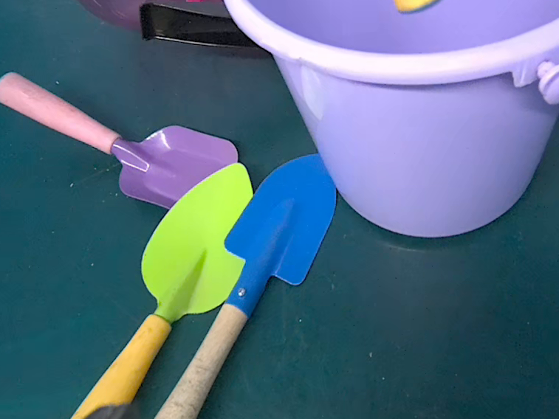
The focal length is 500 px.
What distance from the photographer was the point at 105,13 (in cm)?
47.8

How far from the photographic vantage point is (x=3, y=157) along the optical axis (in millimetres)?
493

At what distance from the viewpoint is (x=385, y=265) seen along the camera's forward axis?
340 millimetres

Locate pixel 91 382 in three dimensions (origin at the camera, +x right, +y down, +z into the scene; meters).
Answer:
(-0.118, 0.103, 0.355)

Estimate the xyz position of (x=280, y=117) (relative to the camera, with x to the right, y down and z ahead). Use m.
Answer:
(0.004, -0.077, 0.438)

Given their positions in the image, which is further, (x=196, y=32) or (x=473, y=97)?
(x=196, y=32)

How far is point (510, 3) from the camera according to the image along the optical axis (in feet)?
1.045

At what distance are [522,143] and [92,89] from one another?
417 mm

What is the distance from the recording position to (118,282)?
1.281 ft

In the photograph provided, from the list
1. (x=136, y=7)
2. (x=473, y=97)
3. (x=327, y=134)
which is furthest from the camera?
(x=136, y=7)

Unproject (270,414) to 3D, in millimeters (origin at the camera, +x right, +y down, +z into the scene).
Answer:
(-2, 113, 311)

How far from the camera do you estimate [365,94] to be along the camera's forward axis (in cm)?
21.4

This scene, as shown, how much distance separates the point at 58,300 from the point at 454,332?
28.1 cm

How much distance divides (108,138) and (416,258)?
0.879ft

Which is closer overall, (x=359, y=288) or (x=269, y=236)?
(x=359, y=288)

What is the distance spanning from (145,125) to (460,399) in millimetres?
340

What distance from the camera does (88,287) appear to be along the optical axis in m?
0.395

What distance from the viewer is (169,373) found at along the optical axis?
343mm

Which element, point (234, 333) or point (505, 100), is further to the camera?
point (234, 333)

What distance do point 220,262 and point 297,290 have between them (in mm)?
60

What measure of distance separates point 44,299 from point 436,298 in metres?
0.282

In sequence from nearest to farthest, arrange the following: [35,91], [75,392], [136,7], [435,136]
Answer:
1. [435,136]
2. [75,392]
3. [35,91]
4. [136,7]

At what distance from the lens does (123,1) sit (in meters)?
0.466
